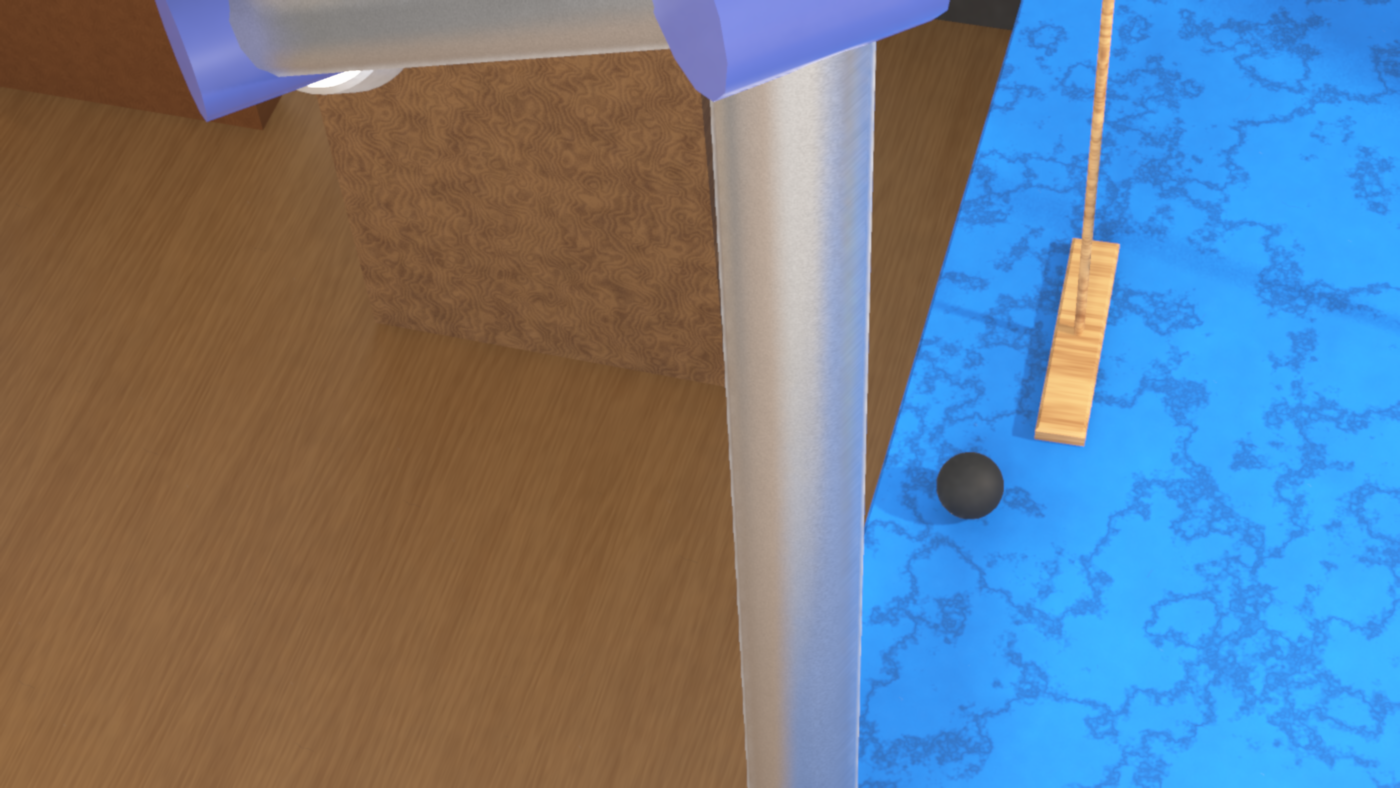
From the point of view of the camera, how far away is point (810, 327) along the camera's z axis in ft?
2.465

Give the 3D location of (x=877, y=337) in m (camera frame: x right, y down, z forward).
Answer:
(0.202, -0.064, 2.748)

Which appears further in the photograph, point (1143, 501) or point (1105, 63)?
point (1143, 501)

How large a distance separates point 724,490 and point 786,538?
177.7 cm

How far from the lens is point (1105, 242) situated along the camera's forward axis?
1544mm

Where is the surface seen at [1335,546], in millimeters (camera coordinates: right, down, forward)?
(368, 88, 1401)

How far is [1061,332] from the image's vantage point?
150.0 cm

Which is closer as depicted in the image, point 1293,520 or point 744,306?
point 744,306

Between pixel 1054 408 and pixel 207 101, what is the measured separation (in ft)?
2.270

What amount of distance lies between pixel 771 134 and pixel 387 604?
1.935 meters

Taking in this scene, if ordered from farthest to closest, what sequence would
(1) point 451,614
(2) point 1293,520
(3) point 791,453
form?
1. (1) point 451,614
2. (2) point 1293,520
3. (3) point 791,453

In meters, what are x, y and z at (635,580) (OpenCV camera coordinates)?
(-0.068, 0.197, 2.559)

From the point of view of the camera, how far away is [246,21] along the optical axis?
2.910 feet

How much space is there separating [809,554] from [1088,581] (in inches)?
22.54

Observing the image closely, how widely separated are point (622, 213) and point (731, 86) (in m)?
1.896

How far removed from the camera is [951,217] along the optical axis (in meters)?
2.857

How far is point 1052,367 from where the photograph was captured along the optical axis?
4.864 feet

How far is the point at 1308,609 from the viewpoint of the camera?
4.512ft

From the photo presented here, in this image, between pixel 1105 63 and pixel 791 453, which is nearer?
pixel 791 453

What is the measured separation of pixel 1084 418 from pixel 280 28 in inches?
28.23

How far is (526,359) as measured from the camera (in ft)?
9.060

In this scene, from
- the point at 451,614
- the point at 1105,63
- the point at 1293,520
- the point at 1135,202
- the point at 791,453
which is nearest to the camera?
the point at 791,453

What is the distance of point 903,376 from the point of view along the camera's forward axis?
2.710 meters
